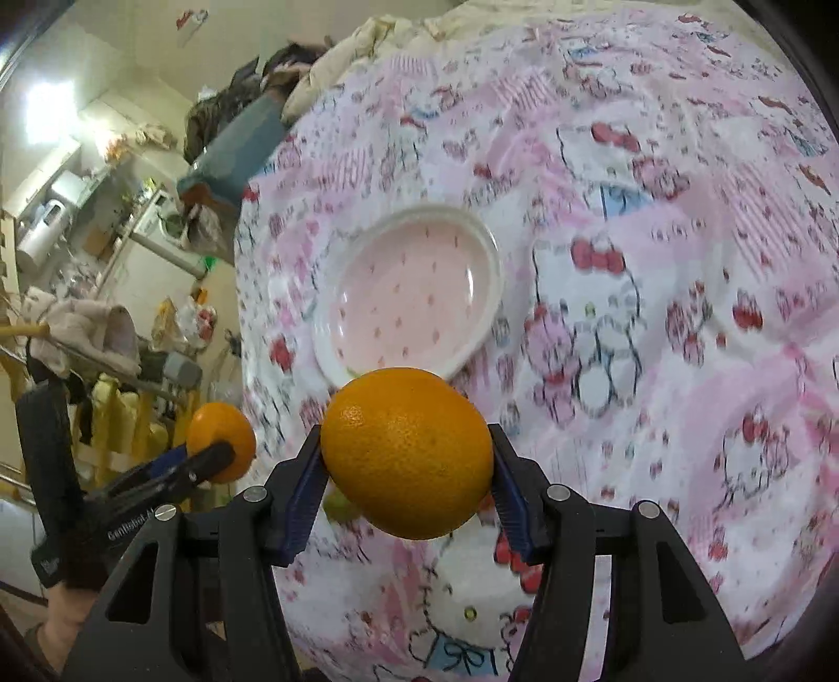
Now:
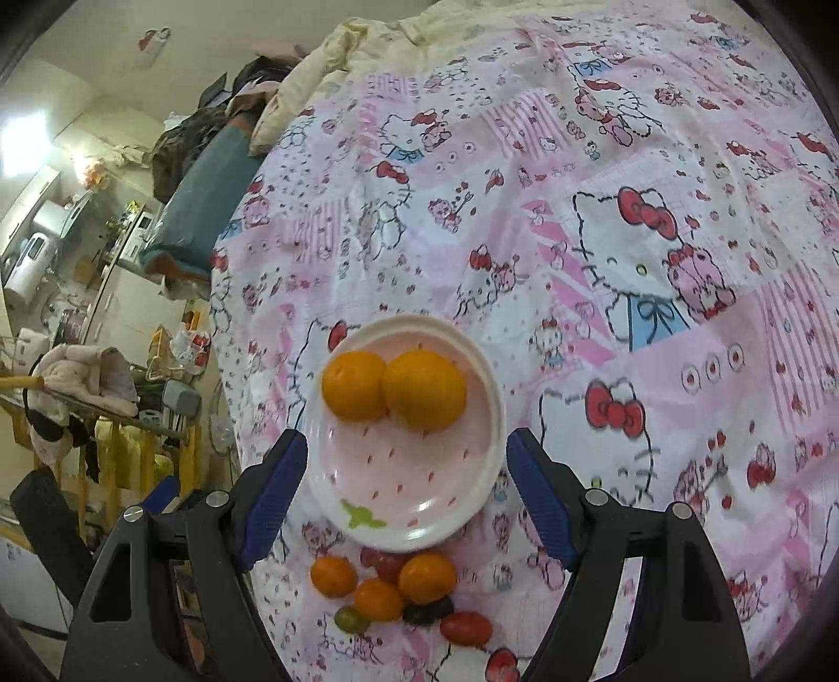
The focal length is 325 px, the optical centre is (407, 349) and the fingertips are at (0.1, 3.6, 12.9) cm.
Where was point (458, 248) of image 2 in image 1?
[464, 168]
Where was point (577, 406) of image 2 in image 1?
[564, 256]
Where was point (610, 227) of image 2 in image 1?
[585, 146]
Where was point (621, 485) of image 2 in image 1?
[613, 313]
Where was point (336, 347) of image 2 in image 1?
[353, 242]
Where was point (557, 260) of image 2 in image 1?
[543, 167]
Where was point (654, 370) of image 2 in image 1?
[628, 230]
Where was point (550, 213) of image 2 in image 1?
[539, 141]
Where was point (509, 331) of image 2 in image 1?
[506, 214]
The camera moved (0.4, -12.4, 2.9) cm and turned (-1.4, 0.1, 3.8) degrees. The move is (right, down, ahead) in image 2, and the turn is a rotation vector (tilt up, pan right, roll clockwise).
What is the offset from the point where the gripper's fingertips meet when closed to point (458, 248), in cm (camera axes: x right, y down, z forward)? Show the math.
Same point in image 1: (464, 168)
Lens distortion: too large to triangulate
Depth by eye ≈ 29.8 cm
Right of the camera ≈ 4.9 cm
Down from the camera ≈ -9.7 cm
From the fingertips = (right, down, depth) - fingertips = (4.9, -9.7, 29.8) - (0.1, 3.6, 12.9) = (4.8, -13.3, 16.9) cm
Between the fingers? no
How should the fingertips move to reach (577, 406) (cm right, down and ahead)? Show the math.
Same point in image 1: (564, 256)
Lens distortion: too large to triangulate
Depth by eye ≈ 19.1 cm
Right of the camera ≈ 11.2 cm
Down from the camera ≈ 3.8 cm
From the fingertips = (right, down, depth) - fingertips = (11.2, 3.8, 19.1) - (0.1, 3.6, 12.9) = (11.1, 0.2, 6.2) cm
Between the fingers? no
